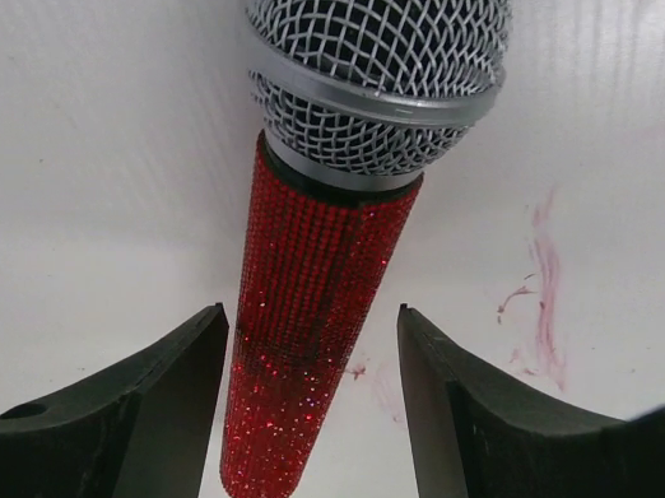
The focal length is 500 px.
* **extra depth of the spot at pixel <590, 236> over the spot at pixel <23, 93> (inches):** 1.0
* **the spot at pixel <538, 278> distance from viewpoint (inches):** 6.9
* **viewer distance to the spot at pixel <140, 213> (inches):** 6.4
